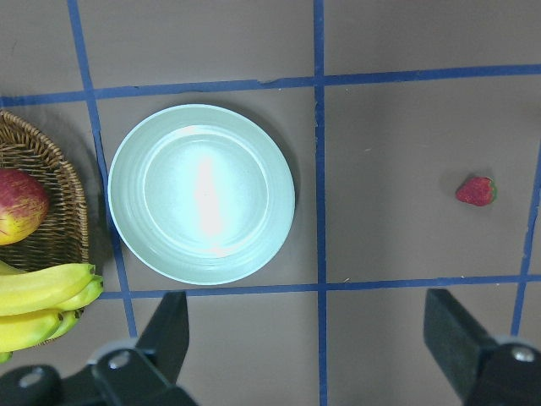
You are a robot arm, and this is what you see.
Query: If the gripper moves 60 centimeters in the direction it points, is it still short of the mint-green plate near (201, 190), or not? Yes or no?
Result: no
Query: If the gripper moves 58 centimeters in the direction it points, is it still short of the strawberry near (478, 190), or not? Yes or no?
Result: no
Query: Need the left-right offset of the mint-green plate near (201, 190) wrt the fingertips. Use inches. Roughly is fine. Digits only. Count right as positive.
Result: -4
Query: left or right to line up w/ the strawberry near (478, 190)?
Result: right
